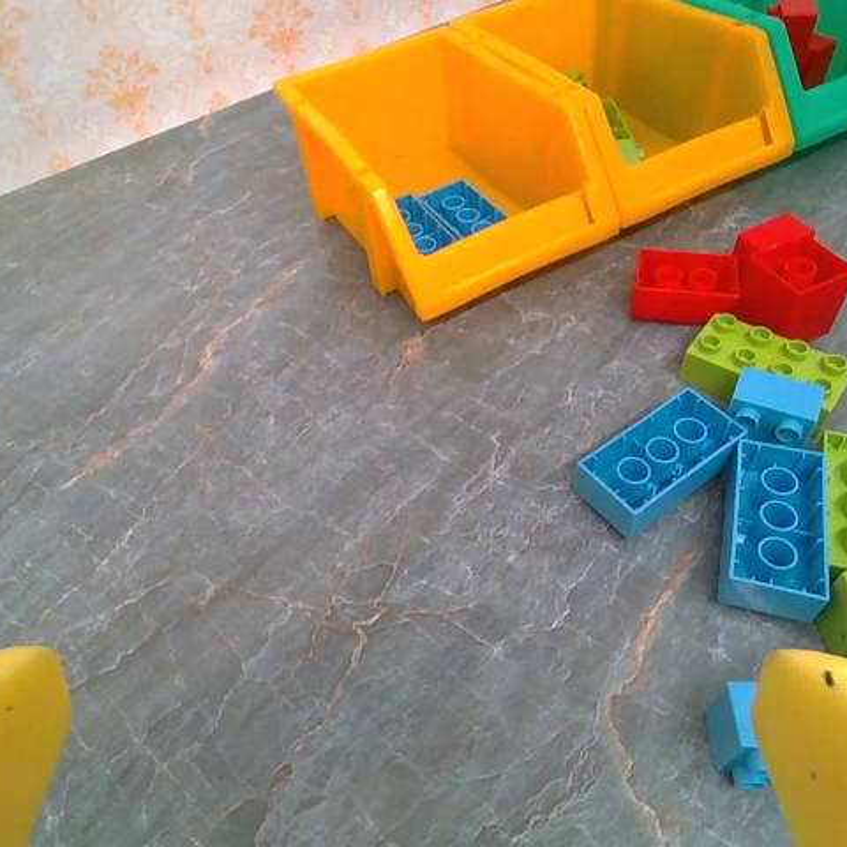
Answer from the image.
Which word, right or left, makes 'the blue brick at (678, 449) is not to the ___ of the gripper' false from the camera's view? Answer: right
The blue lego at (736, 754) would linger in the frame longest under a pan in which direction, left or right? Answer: right
